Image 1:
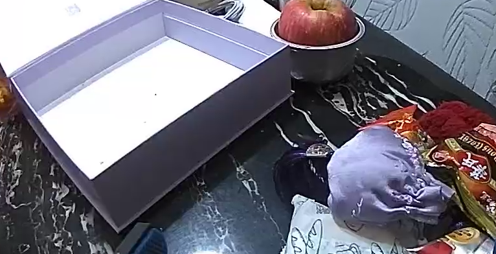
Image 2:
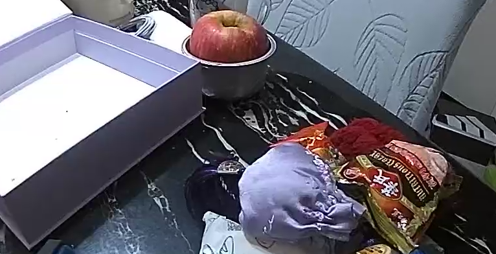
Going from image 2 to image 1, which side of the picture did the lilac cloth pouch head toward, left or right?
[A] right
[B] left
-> [A]
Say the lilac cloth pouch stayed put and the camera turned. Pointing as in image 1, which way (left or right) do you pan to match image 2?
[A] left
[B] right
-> [B]
